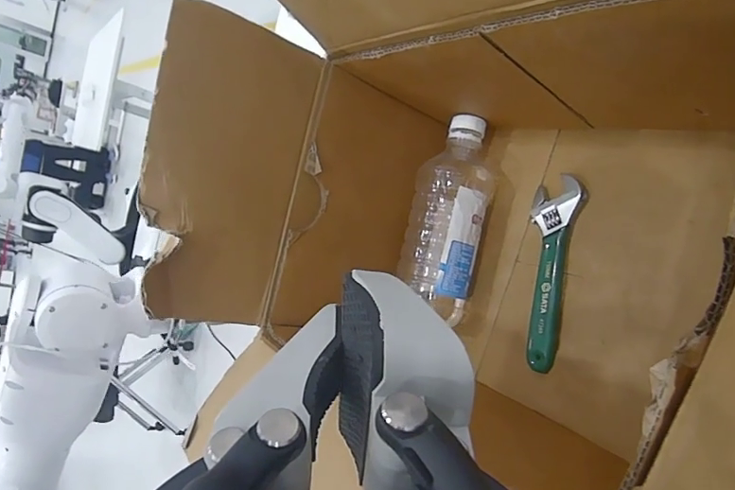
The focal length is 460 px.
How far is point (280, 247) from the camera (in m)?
0.389
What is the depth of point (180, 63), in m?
0.311
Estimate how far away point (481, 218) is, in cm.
39.8
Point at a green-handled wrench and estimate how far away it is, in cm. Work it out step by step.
Pixel: (551, 271)
Endpoints: (529, 366), (564, 175)
Span in the image = sqrt((564 - 529)^2 + (366 - 175)^2) = 194 px
True span ≈ 15.5 cm
Distance from the camera = focal length * true span / span in the image = 460 * 15.5 / 194 = 36.8 cm
